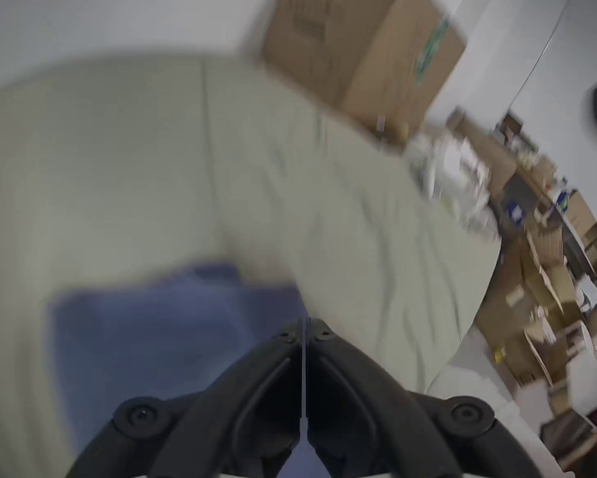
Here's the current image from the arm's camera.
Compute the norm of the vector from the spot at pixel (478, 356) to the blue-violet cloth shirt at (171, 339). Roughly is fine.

They're about 123cm apart.

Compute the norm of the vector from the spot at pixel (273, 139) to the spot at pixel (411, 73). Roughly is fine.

They're about 59cm apart.

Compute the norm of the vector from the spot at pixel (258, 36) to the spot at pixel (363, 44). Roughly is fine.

They're about 59cm apart.

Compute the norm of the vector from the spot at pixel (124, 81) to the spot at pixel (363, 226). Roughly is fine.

They're about 66cm apart.

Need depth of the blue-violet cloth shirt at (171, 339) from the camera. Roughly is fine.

Around 17cm.

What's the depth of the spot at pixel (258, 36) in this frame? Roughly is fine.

77cm.

